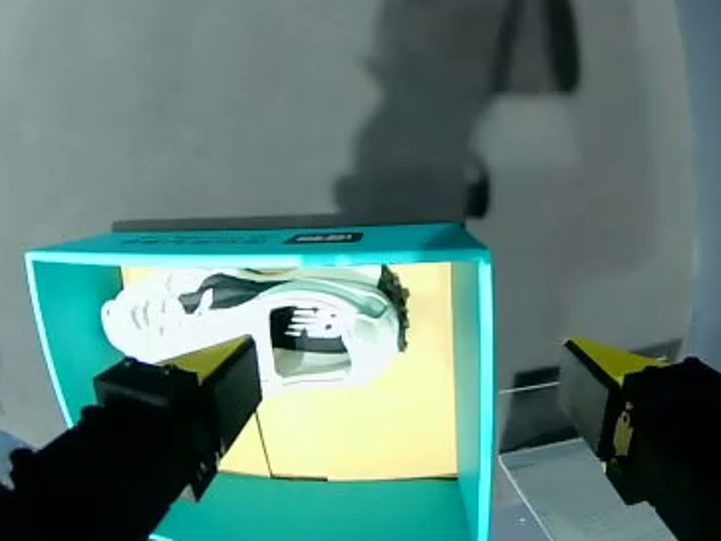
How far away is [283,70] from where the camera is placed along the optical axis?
0.359 metres

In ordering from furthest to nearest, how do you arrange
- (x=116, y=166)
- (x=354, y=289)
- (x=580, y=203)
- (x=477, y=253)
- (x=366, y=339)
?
(x=116, y=166)
(x=580, y=203)
(x=354, y=289)
(x=366, y=339)
(x=477, y=253)

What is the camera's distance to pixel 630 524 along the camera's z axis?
8.70 inches

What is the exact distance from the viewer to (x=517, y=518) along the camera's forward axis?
17.64 inches

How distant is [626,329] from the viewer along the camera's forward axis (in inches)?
15.19

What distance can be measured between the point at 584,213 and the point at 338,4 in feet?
1.030

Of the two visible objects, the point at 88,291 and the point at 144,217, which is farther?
the point at 144,217

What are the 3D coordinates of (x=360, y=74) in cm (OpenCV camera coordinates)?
(-0.4, -17.6, 35.3)

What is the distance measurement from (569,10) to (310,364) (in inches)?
16.10

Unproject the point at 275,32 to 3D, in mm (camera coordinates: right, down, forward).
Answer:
(-90, -220, 351)

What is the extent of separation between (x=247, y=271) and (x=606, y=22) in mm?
418

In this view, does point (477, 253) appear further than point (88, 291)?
No

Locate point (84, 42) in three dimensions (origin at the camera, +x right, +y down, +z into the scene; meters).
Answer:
(-0.347, -0.243, 0.369)

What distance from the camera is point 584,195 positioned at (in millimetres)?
359

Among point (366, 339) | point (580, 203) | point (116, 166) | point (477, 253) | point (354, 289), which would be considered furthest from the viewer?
point (116, 166)

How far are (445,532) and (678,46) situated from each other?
0.565 m

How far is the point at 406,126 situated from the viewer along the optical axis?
0.360 m

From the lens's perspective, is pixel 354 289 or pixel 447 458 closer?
pixel 354 289

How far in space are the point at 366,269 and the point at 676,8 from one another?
1.452 feet

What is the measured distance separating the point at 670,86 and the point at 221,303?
484 mm

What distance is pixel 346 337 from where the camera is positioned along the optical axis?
0.286m

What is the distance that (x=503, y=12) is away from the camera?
325mm

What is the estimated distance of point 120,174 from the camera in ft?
1.305
